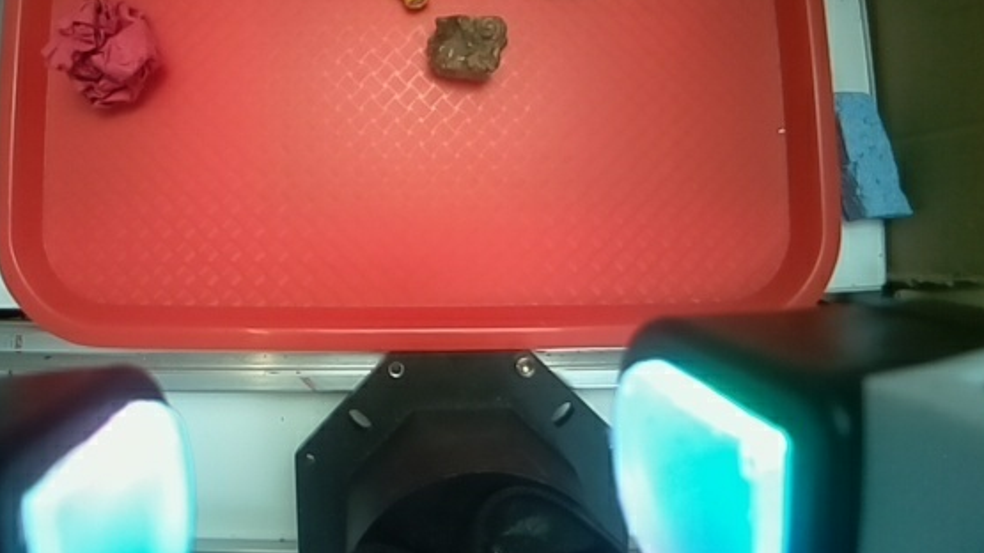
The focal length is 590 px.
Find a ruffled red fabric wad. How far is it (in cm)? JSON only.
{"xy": [105, 52], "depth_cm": 26.3}
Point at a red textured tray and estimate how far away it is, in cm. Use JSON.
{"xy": [401, 227], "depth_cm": 29.1}
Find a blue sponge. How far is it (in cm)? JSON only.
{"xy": [871, 155], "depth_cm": 28.6}
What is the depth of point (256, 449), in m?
0.285
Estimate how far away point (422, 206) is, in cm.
29.1
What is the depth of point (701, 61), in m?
0.298
